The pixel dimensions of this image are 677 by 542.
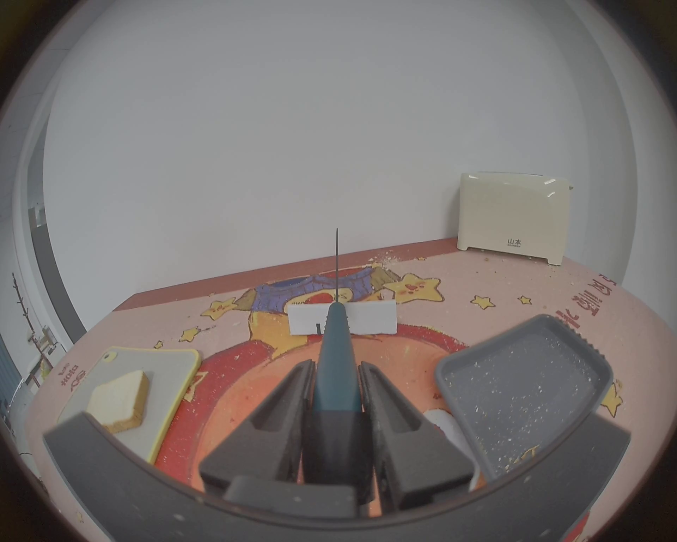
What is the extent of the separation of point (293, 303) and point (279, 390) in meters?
0.198

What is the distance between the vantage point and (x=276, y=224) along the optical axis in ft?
1.259

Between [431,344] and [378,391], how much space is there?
0.383 feet

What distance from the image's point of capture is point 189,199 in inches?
13.39

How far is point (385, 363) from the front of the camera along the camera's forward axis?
14.5cm

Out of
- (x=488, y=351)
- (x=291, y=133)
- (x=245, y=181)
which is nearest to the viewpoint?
(x=488, y=351)

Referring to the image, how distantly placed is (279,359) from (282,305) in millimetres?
101

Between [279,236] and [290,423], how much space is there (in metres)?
0.387

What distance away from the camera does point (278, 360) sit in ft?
0.535

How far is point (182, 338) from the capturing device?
0.202m

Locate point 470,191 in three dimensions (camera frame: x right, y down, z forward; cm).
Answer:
(25.8, -15.5, 29.0)

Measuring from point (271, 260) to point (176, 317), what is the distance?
0.234 m

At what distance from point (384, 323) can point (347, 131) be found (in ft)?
1.211

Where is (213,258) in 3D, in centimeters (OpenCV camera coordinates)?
(-30.7, -3.1, 39.8)

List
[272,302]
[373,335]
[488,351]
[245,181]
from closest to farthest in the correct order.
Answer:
[488,351] < [373,335] < [272,302] < [245,181]

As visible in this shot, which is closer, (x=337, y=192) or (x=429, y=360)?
(x=429, y=360)

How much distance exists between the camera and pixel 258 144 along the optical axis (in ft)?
1.034

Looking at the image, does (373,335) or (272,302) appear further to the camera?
(272,302)

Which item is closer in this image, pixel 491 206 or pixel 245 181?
pixel 491 206

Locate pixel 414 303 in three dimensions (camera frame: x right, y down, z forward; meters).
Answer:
(0.095, 0.042, 0.215)

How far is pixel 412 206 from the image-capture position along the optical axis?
1.279 ft

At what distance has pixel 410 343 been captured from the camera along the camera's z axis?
0.524 ft

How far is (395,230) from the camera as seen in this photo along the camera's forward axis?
41.0cm
